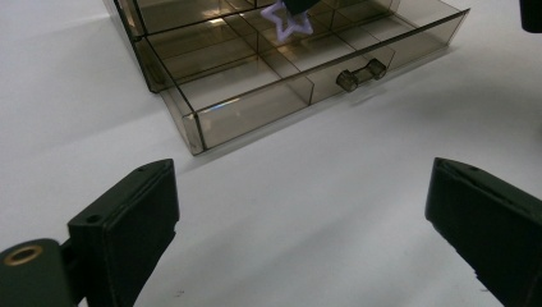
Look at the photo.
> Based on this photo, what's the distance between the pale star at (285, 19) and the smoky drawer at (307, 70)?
0.030 m
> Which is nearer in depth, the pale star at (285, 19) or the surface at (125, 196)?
The surface at (125, 196)
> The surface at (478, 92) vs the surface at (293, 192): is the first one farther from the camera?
Yep
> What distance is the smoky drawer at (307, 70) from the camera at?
0.155 m
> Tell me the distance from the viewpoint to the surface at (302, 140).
0.163 m
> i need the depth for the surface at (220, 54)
0.193 m
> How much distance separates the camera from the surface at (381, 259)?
0.120 m
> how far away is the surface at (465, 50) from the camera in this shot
0.230 m
